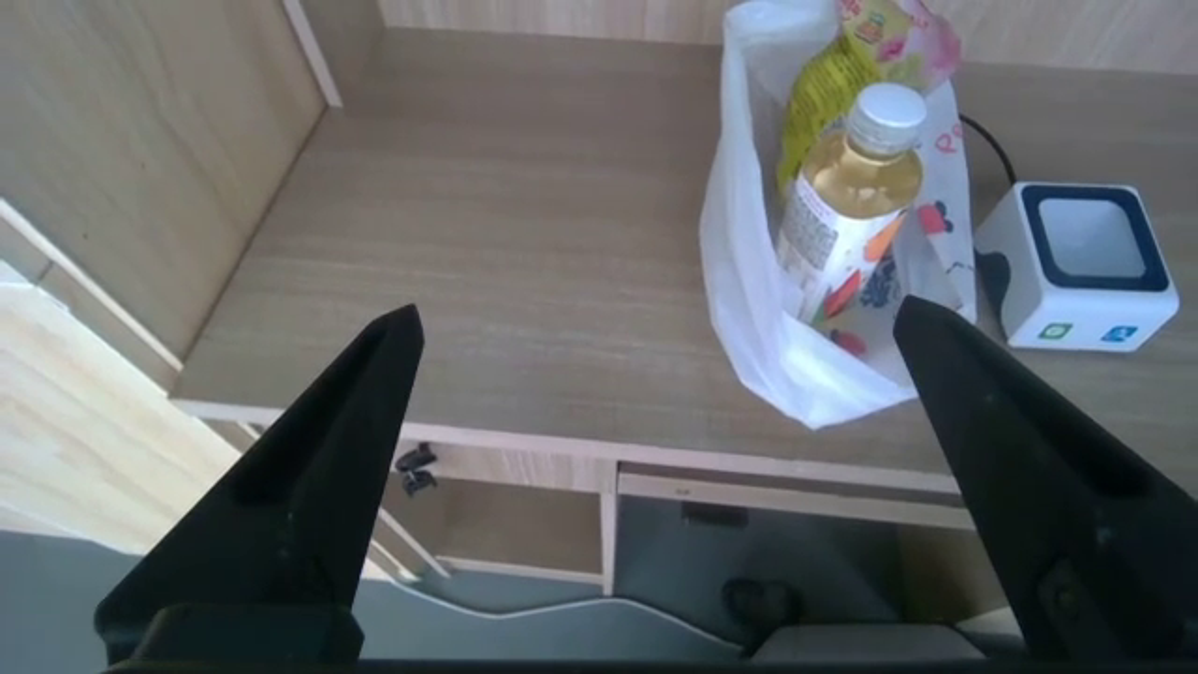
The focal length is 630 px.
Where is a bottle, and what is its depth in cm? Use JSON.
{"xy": [854, 188], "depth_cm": 36.2}
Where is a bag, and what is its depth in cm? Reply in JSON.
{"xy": [830, 382], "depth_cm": 35.9}
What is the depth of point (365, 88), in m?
0.628
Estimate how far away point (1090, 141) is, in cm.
59.8
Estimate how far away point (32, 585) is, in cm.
110.3
